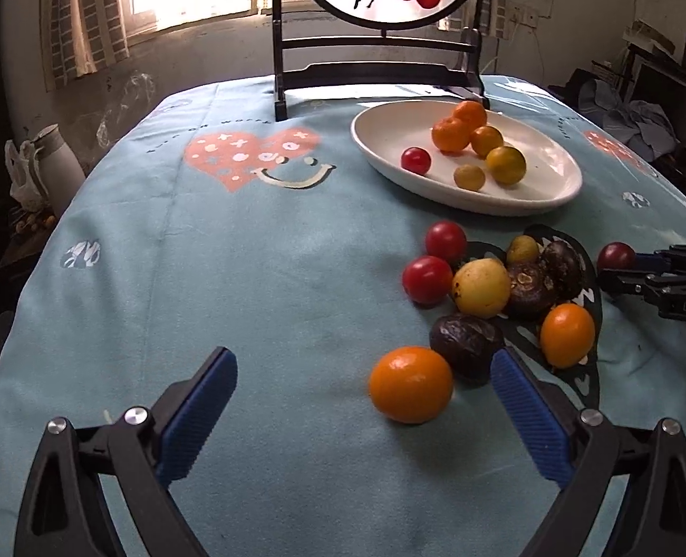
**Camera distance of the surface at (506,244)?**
23 centimeters

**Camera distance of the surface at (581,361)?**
16 centimeters

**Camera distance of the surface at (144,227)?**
23 centimeters

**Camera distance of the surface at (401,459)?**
14 centimeters

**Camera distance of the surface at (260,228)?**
24 centimeters

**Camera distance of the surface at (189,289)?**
20 centimeters

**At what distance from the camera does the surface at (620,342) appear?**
17 centimeters

